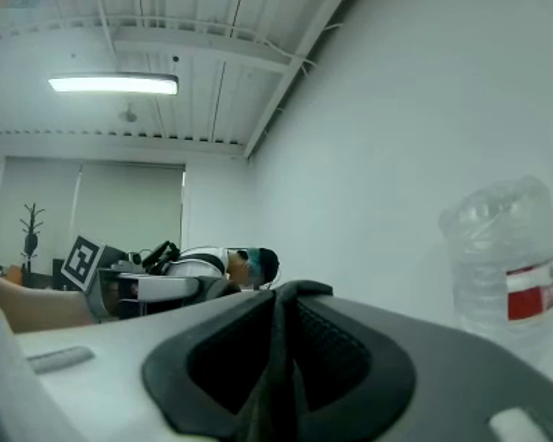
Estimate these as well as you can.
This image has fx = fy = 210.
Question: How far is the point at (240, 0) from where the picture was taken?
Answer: 0.93m.

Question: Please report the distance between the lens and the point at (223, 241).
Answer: 2.93m.

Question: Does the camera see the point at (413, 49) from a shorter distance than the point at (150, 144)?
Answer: Yes.

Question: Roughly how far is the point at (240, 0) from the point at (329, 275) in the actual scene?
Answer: 1.95m.

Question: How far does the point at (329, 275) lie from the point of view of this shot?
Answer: 1.32m.

